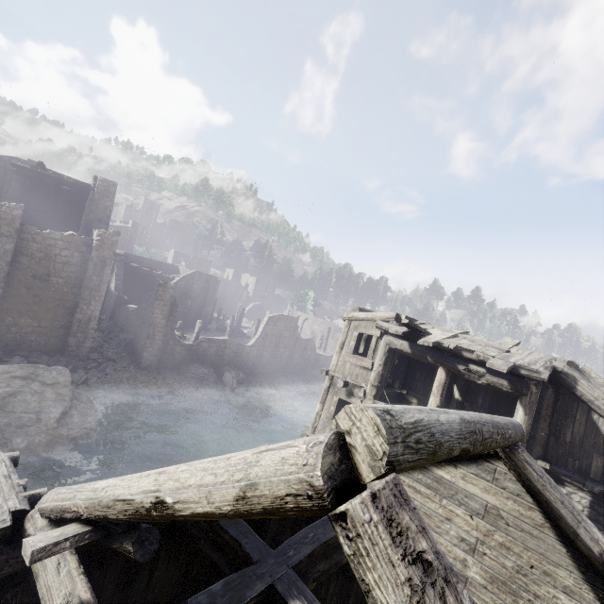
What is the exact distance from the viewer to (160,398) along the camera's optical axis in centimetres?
2191

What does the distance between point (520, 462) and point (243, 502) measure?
4941 mm

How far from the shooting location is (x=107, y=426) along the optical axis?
17.3 metres

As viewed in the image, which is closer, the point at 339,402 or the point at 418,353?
the point at 418,353

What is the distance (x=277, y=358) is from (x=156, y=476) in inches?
1288

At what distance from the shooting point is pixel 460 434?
2.70 metres

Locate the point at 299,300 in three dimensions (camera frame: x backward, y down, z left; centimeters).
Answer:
(-7662, -36, 60)

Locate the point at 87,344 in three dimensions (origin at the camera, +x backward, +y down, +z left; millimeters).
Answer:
(-20906, 2973, 14863)

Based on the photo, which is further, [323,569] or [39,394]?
[39,394]

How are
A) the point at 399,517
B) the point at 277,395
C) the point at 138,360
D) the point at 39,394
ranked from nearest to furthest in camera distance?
the point at 399,517, the point at 39,394, the point at 138,360, the point at 277,395

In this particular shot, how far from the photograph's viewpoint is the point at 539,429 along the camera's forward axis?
31.0 ft

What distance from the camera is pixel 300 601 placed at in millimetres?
3953

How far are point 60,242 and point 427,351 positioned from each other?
73.2 feet

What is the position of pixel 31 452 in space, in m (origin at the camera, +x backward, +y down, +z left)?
(-12.73, 6.35, 11.40)

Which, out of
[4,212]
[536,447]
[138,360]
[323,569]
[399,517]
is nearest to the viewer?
[399,517]

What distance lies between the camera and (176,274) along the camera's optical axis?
1752 inches

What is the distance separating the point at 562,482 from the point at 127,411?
2144cm

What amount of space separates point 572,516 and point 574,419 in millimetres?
6409

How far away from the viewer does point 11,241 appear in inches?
689

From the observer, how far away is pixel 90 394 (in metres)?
19.3

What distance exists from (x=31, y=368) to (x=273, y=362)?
22797mm

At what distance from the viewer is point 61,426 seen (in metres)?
14.1
